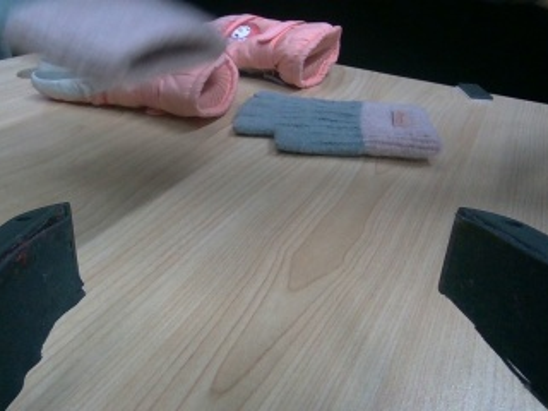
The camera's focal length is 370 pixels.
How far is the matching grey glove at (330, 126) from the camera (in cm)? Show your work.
Actual size ≈ 15.5 cm
Edge pixels: (235, 118), (438, 137)
Apparent size = √((438 - 235)² + (137 - 118)²) = 204 px
Depth = focal length · actual size / apparent size = 370 · 15.5 / 204 = 28.1 cm
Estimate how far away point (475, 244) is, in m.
0.080
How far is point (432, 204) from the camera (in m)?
0.227
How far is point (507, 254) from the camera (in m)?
0.072
